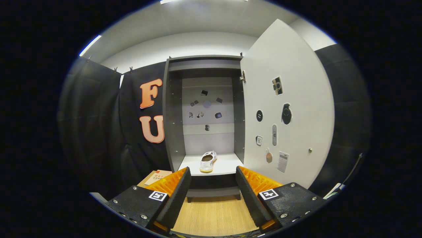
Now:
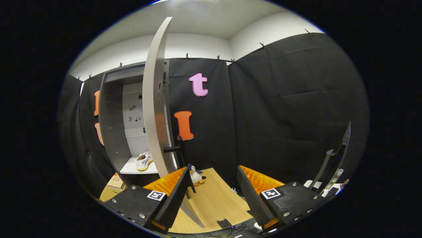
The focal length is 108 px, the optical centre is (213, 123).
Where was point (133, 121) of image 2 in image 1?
[194, 117]
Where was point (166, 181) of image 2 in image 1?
on the gripper
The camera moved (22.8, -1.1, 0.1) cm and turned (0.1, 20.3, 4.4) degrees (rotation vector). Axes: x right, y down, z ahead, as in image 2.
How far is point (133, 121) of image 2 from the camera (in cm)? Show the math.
Same point in image 1: (194, 117)
Lens distortion: too large to triangulate
Depth ≈ 65.4 cm
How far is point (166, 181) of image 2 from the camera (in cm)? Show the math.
Same point in image 1: it moves with the camera, so can't triangulate
Depth ≈ 9.7 cm
